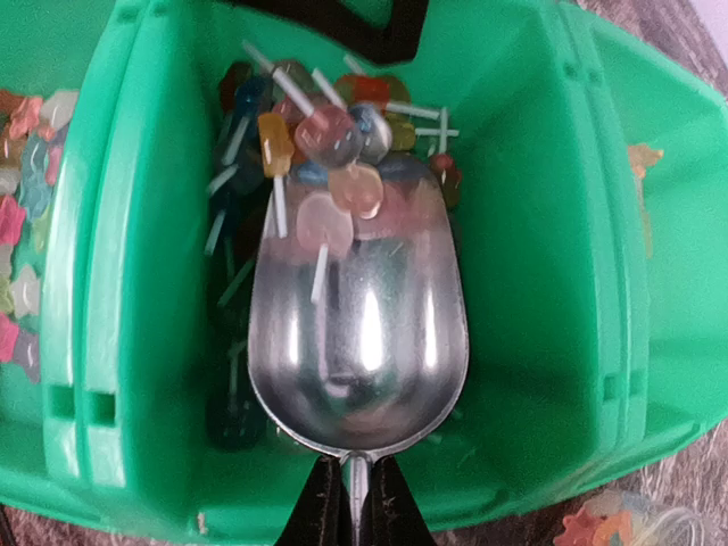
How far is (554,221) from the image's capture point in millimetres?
100

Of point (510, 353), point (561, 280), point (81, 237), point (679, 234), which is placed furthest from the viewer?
point (679, 234)

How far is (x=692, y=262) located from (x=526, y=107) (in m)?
0.135

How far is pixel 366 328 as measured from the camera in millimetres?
98

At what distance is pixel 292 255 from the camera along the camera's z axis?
10.5 centimetres

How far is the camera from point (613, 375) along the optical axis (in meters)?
0.081

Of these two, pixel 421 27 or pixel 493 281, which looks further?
pixel 493 281

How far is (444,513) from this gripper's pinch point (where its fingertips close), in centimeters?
3.9

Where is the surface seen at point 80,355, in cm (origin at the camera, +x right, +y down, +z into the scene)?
(-5.4, 1.6, 6.3)

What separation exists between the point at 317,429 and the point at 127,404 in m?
0.043

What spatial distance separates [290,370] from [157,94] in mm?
72

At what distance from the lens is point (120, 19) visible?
71mm

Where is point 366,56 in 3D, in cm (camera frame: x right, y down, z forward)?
(0.4, -6.9, 11.1)

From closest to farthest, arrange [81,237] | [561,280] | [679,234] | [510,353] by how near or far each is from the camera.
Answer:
[81,237]
[561,280]
[510,353]
[679,234]

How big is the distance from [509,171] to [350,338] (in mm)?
78

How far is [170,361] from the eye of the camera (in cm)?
9.0

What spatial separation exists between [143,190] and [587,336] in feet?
0.356

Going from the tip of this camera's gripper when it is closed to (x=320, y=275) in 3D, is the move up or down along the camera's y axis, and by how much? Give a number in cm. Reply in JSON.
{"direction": "up", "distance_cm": 5.1}

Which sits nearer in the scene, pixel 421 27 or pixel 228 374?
pixel 421 27

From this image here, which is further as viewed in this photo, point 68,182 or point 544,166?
point 544,166

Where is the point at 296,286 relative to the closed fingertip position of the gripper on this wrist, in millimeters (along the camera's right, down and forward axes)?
(-15, -49, 8)

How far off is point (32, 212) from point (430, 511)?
0.188m

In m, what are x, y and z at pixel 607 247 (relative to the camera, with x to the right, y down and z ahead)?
(0.065, -0.007, 0.085)

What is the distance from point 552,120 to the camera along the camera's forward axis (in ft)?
0.320

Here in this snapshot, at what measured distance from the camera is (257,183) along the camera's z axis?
0.129 meters

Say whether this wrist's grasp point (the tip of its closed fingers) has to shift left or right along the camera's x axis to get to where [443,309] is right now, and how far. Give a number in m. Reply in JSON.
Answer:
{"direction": "right", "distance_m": 0.023}

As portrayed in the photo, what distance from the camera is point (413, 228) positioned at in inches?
4.43
